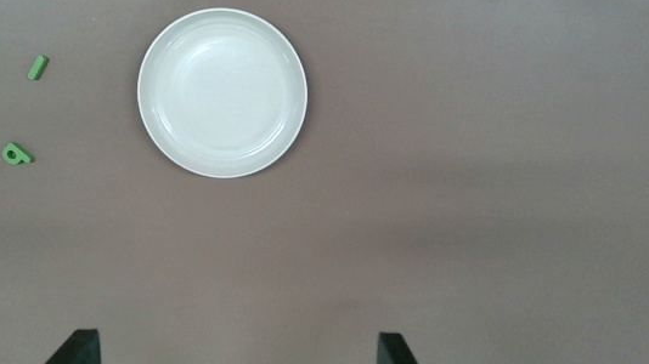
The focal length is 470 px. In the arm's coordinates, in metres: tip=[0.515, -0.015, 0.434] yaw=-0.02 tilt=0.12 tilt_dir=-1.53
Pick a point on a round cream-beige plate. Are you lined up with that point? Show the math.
Round cream-beige plate: pixel (224, 94)
Spot straight below the gripper: (259, 138)
Error right in the image: about -0.041 m
Error up in the image: about 0.056 m
Image right, in the arm's axes = (cos(yaw), sin(yaw)) = (cos(-0.02), sin(-0.02)) = (1.000, -0.020)
Image up, in the arm's axes = (-sin(yaw), cos(yaw)) = (0.020, 1.000)
Move = error right * image right + error up * image up = -0.041 * (1.000, -0.020) + 0.056 * (0.020, 1.000) = (-0.040, 0.057) m
Goal = tip + move = (0.515, -0.015) + (-0.040, 0.057) = (0.475, 0.042) m
Distance to move = sqrt((-0.040)^2 + 0.057^2) = 0.070 m
Lined up (within 0.02 m)? 0.070 >= 0.02, so no
